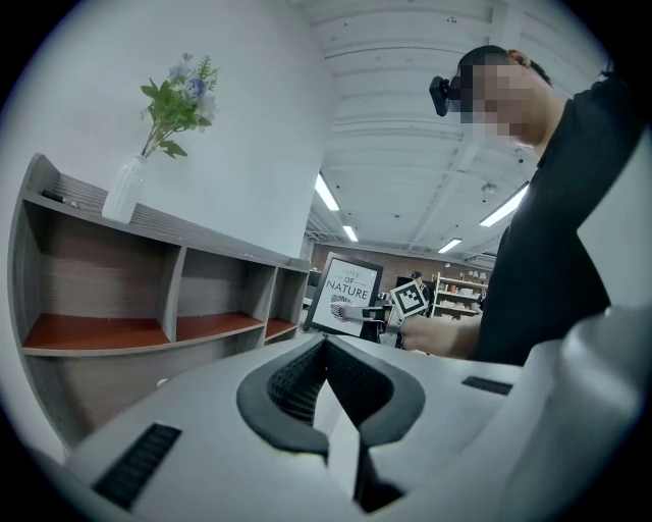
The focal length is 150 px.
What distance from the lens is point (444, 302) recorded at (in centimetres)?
371.4

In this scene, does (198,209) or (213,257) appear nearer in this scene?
(198,209)

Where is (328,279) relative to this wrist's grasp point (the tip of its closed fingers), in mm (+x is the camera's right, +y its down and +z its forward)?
(-3, -5, 282)

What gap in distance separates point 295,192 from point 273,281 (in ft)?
1.658

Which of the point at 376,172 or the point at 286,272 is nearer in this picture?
the point at 286,272

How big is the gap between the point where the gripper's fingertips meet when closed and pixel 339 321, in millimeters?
267

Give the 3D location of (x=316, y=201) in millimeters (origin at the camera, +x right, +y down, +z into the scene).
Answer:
(-229, -1339, 3319)

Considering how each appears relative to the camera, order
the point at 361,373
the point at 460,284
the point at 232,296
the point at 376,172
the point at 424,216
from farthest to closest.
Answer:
the point at 460,284 → the point at 424,216 → the point at 376,172 → the point at 232,296 → the point at 361,373

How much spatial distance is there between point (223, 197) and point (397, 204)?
3.123 meters

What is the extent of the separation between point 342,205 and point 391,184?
1319mm

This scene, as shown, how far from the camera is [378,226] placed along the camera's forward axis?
405.8 centimetres

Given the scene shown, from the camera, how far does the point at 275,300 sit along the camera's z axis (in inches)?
29.03

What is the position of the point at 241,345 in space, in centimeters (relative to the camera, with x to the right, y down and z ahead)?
(-33.4, 33.3, 51.9)

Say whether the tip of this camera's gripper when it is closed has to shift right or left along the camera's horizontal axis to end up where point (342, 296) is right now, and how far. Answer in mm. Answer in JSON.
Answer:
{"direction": "right", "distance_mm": 33}

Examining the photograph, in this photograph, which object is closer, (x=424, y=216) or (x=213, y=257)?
(x=213, y=257)

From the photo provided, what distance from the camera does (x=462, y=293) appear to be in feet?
11.875

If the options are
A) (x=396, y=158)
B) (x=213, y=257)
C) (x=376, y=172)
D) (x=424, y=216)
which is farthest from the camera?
(x=424, y=216)

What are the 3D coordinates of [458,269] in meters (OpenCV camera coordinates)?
(4.270, 0.283, 4.068)

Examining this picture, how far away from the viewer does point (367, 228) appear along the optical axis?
4.350m

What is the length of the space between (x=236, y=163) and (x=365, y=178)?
2.357 metres

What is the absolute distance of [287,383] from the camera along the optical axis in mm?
68

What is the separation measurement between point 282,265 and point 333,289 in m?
0.246

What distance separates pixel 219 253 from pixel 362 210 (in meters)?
3.487

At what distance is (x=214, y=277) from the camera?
1.400ft

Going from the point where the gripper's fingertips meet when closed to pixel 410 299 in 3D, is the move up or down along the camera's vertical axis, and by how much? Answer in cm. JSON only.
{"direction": "down", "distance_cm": 2.7}

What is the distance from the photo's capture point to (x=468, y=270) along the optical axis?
13.027ft

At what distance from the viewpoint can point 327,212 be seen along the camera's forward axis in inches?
145.03
